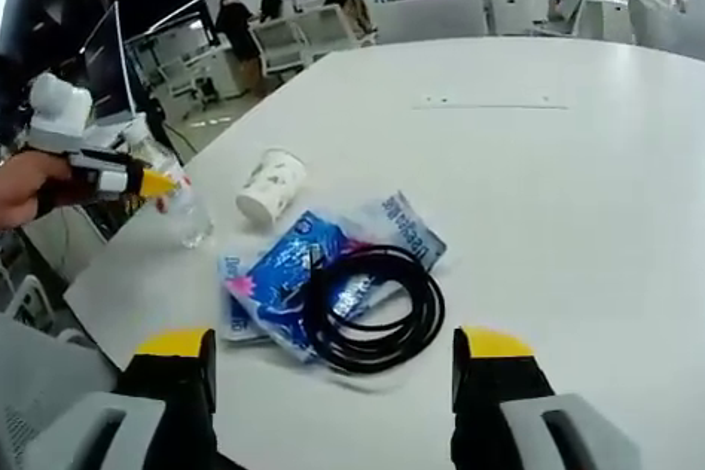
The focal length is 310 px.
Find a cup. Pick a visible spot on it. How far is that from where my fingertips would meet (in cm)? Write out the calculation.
Where the fingertips would meet: at (351, 319), depth ≈ 12.8 cm
Cup: at (275, 179), depth ≈ 37.4 cm
Ahead = object depth - fingertip depth = 37.4 - 12.8 = 24.6 cm
Right of the fingertips ≈ -7.1 cm
Down from the fingertips ≈ -7.0 cm
Distance = √(ahead² + right² + down²) = √(24.6² + (-7.1)² + (-7.0)²) = 26.5 cm
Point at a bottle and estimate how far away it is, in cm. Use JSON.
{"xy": [183, 208], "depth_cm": 36.1}
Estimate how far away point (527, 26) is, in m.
2.28
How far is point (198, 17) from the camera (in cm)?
450.6
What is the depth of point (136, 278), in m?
0.37
